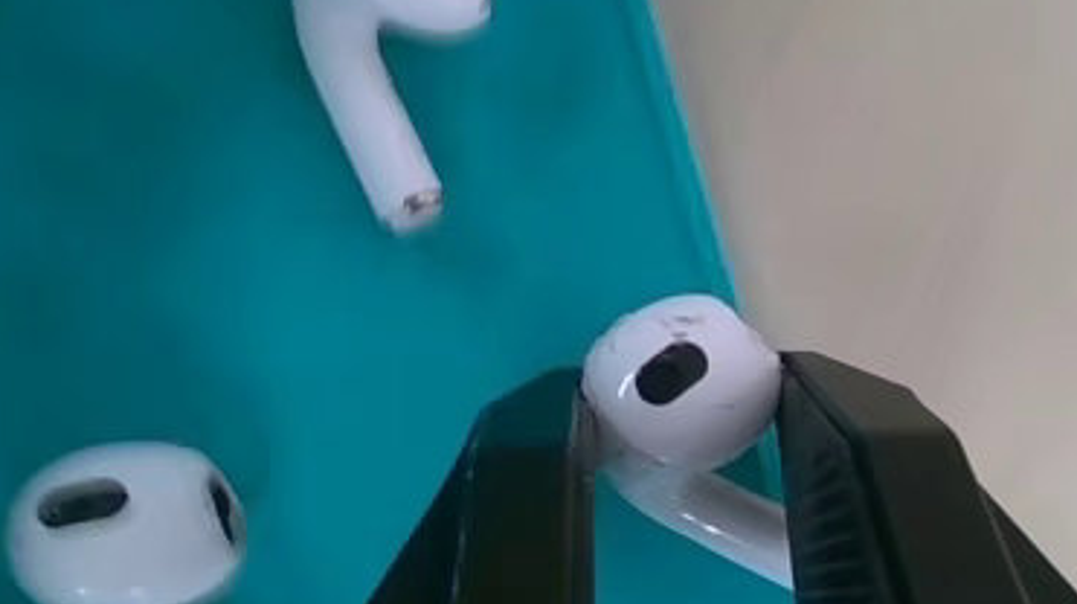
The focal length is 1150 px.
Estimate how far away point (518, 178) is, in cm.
15.4
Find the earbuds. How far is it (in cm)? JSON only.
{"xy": [387, 1], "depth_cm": 14.2}
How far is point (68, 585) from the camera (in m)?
0.13
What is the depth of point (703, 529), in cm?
10.6
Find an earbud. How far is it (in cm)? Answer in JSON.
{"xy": [677, 390], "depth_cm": 9.4}
